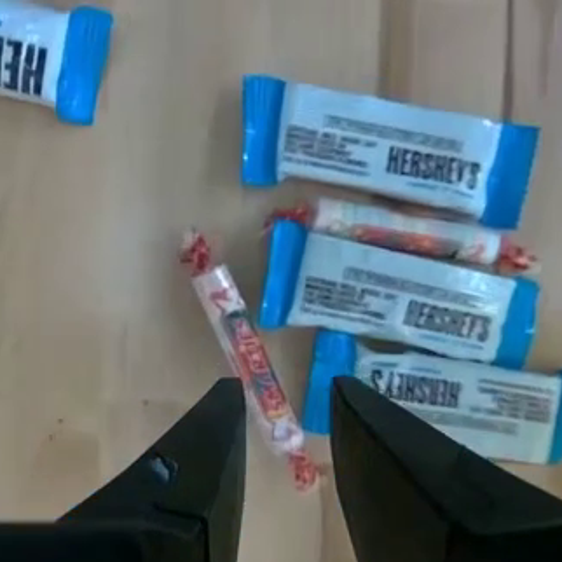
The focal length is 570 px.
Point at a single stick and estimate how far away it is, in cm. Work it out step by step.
Pixel: (250, 355)
Opposite edges: (189, 233), (310, 488)
Span in the image = √((310 − 189)² + (488 − 233)²) = 282 px
Physical span ≈ 9.4 cm
Depth = focal length × physical span / span in the image = 570 × 9.4 / 282 = 19.0 cm
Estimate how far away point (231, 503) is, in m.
0.072
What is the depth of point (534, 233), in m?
0.194
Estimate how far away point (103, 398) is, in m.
0.184
